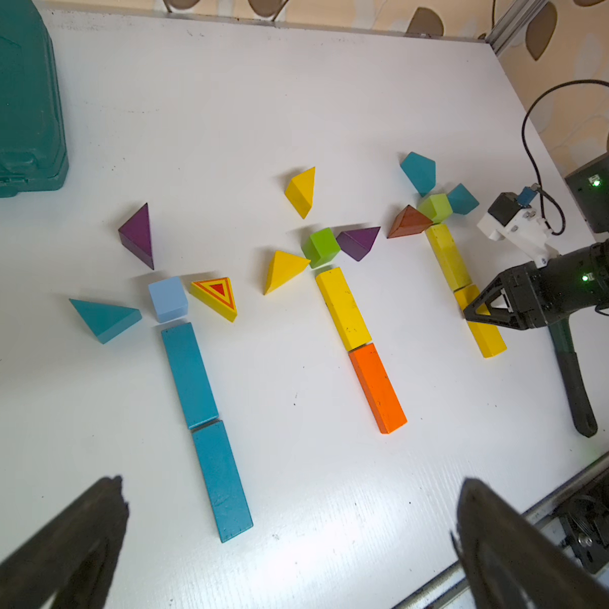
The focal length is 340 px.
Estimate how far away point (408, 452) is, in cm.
37.6
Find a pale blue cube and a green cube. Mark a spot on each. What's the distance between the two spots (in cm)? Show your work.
Pale blue cube: pixel (167, 298), depth: about 31.8 cm
Green cube: pixel (322, 247), depth: about 38.8 cm
Gap in the image plane: about 16.1 cm
Depth gap = 38.8 - 31.8 = 7.0 cm
Distance = sqrt(gap in the image plane^2 + depth gap^2) = sqrt(16.1^2 + 7.0^2) = 17.6 cm
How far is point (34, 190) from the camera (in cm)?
33.2
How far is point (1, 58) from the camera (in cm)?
31.5
